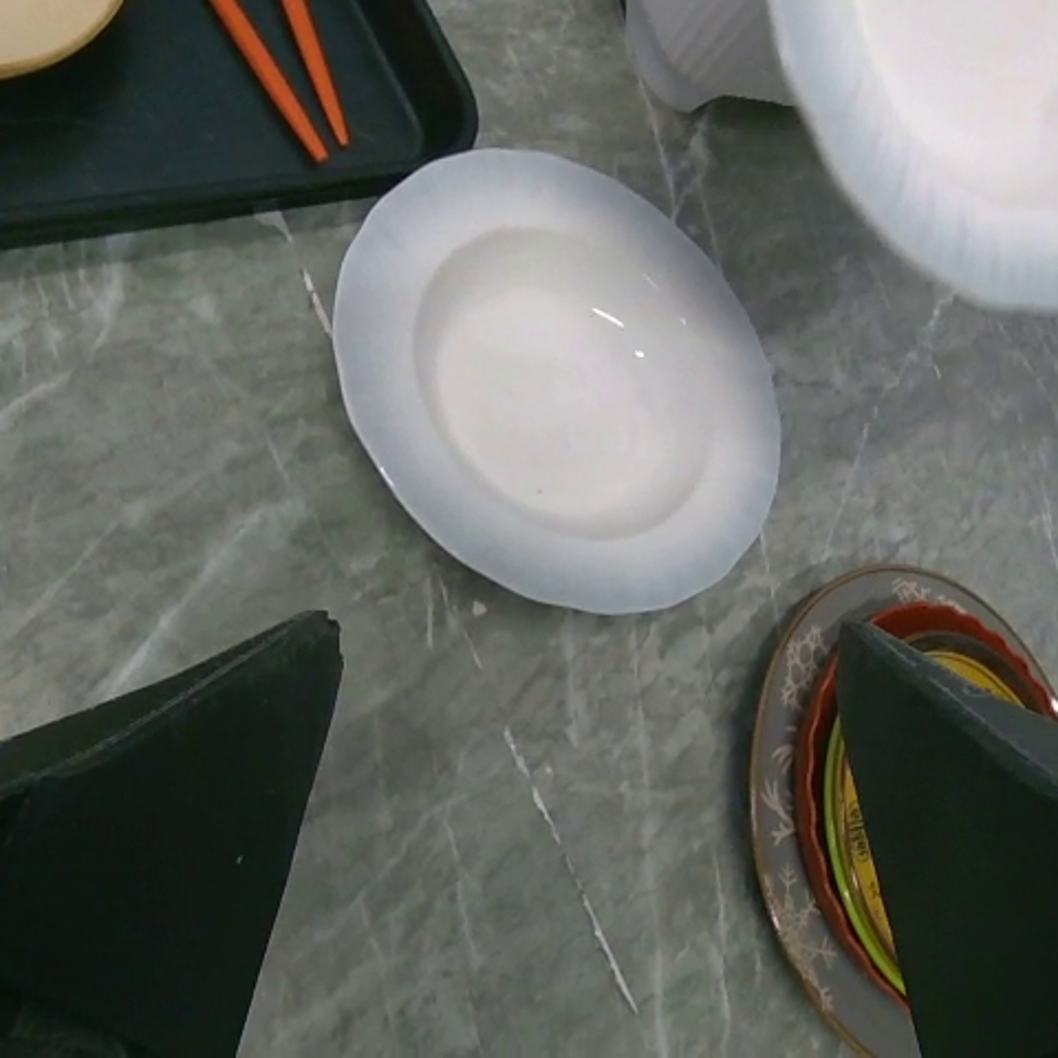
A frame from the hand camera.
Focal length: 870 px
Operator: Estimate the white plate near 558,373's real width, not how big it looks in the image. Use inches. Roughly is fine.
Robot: Close to 7 in.
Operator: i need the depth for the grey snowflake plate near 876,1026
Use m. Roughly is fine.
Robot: Close to 0.31 m.
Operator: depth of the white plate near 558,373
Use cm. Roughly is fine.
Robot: That's 34 cm.
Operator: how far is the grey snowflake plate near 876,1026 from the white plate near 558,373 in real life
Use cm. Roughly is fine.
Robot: roughly 27 cm
